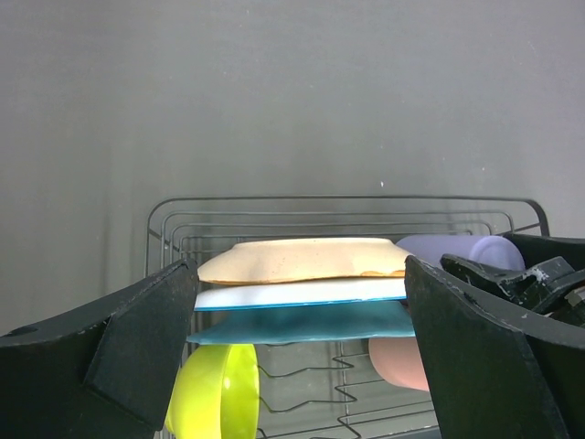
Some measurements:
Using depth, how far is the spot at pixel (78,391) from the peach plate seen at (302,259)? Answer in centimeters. 17
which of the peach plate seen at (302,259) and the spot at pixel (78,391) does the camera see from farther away peach plate seen at (302,259)
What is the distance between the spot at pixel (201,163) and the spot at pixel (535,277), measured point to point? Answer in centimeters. 34
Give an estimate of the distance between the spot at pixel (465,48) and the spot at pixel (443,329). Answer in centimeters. 58
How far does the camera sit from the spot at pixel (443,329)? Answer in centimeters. 11
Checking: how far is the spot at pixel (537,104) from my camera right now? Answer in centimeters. 57
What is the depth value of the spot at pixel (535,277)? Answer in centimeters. 21
